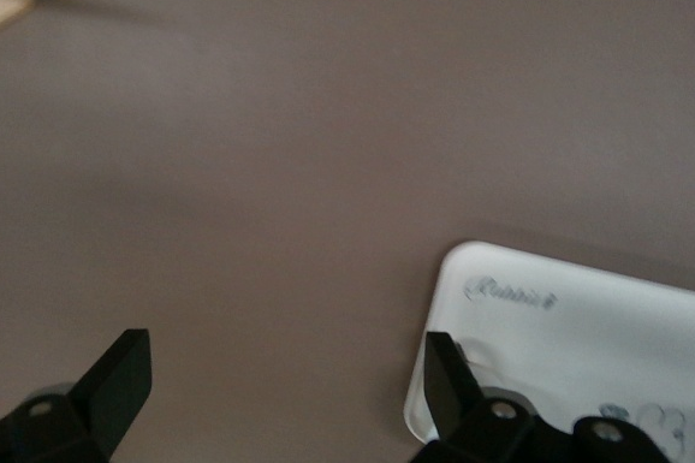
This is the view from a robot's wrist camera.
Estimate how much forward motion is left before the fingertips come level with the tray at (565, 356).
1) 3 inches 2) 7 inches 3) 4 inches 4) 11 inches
4) 11 inches
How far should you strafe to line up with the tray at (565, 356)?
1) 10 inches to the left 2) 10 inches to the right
2) 10 inches to the right
